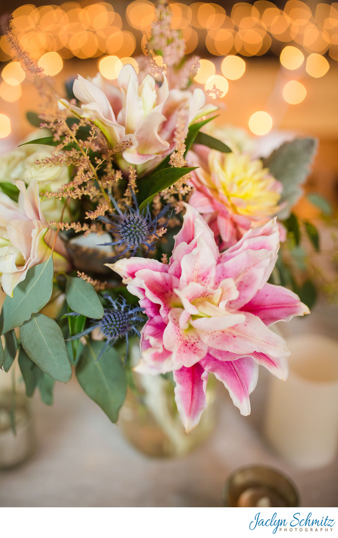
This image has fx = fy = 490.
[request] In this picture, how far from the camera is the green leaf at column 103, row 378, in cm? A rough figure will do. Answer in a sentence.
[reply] Relative to the camera, the green leaf at column 103, row 378 sits at a depth of 42 cm.
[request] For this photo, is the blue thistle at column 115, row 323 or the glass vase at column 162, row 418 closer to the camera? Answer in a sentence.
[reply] For the blue thistle at column 115, row 323 versus the glass vase at column 162, row 418, closer to the camera is the blue thistle.
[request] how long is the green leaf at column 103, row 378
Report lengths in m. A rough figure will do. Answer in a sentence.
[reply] The estimated length of the green leaf at column 103, row 378 is 0.07 m.
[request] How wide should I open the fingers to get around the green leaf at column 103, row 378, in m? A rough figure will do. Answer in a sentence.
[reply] The width of the green leaf at column 103, row 378 is 0.04 m.
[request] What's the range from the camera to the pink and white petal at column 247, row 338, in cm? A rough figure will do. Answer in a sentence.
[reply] The estimated depth of the pink and white petal at column 247, row 338 from the camera is 35 cm.
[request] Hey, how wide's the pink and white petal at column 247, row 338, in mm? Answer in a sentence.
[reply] The width of the pink and white petal at column 247, row 338 is 30 mm.
